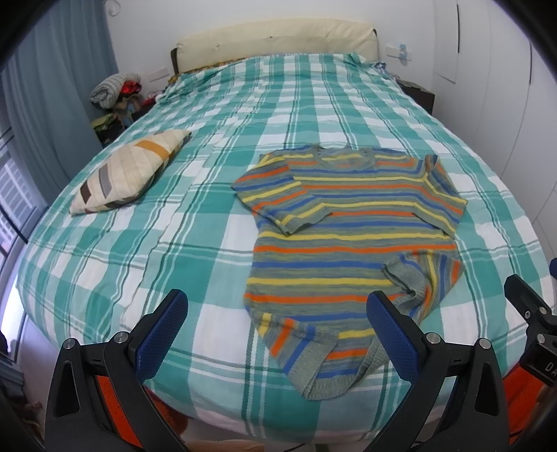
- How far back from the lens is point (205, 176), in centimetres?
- Approx. 48.3 cm.
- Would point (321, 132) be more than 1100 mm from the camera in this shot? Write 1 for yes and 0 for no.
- 0
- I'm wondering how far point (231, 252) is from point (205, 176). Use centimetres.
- Approx. 24.0 cm.
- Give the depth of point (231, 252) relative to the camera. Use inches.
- Approx. 13.3 in.
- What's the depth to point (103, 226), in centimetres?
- Approx. 42.1 cm.
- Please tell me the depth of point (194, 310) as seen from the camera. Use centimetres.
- Approx. 27.5 cm.
